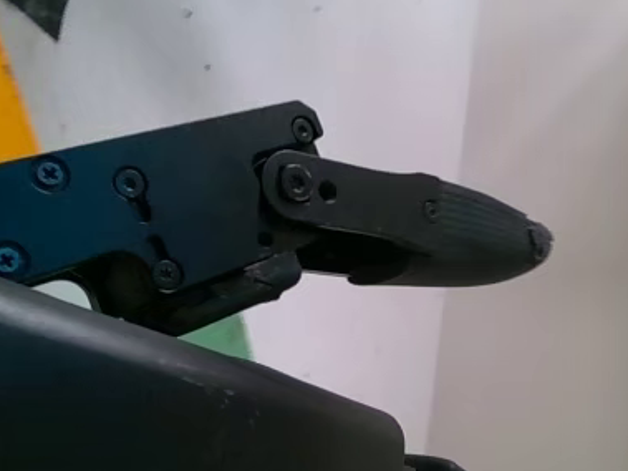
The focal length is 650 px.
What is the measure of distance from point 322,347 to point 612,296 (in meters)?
0.473

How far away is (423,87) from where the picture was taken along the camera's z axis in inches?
24.03

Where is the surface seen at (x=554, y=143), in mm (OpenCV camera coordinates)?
(333, -127, 888)

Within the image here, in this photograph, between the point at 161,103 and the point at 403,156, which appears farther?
the point at 403,156

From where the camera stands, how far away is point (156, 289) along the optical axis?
0.082m

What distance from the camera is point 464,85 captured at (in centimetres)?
74.9

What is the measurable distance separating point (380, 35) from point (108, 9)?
302 millimetres

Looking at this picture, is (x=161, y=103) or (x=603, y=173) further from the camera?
(x=603, y=173)

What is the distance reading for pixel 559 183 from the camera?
0.864 metres

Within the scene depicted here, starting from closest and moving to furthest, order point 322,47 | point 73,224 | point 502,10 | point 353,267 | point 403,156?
1. point 73,224
2. point 353,267
3. point 322,47
4. point 403,156
5. point 502,10

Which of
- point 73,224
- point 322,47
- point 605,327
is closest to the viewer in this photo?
point 73,224

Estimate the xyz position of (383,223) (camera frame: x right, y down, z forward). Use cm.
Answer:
(1.0, -0.2, 9.6)

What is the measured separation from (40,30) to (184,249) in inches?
6.55

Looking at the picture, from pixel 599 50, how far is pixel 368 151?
0.573 meters

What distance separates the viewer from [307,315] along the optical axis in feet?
1.365

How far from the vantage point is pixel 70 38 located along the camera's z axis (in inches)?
9.04

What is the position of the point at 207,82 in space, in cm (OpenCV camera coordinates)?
(-4.9, -7.1, 30.9)

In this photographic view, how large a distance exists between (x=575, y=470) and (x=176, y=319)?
2.372ft

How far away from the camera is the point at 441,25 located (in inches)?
25.79

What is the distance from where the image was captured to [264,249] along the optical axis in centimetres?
9.0

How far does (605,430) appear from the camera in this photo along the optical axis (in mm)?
697

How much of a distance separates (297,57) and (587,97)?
639mm

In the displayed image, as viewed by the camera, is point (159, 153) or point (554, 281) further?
point (554, 281)
